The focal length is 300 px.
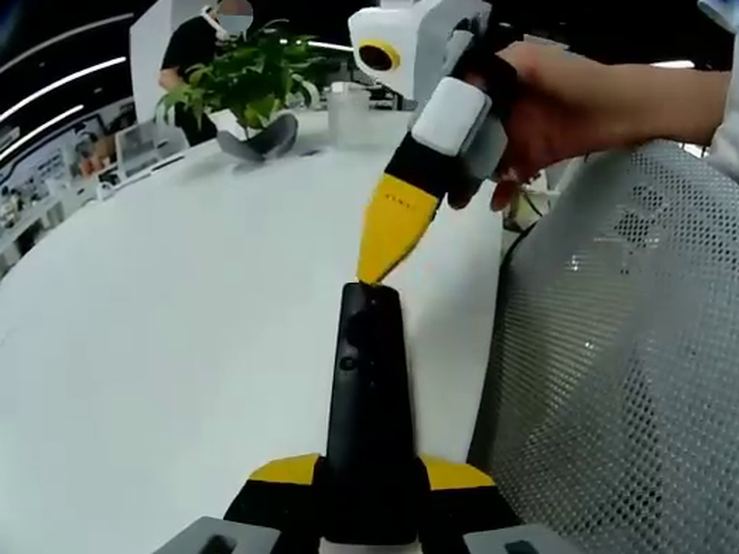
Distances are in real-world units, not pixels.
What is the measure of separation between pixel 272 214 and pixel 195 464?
279 mm

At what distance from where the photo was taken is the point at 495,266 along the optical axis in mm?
237

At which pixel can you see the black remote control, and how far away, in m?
(368, 410), 0.120 m

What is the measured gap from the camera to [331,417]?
124 mm

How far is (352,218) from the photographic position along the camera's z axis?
1.019 feet

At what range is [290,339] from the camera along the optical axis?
179 mm

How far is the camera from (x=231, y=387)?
0.490ft

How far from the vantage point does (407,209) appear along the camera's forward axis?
116 millimetres

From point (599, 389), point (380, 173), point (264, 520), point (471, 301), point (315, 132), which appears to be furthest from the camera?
point (315, 132)

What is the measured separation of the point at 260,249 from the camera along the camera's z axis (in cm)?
26.9

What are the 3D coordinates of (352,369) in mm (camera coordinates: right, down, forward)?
(-8, 46, 142)

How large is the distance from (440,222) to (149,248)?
1.136 feet

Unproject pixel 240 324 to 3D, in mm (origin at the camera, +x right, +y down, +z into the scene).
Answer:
(-89, 31, 191)

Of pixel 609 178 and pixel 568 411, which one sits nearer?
pixel 568 411

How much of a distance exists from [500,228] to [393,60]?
0.21 metres

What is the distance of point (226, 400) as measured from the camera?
0.468 ft

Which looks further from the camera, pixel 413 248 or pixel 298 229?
pixel 298 229

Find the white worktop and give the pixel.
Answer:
[161,354]

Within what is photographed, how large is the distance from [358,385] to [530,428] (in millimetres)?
89
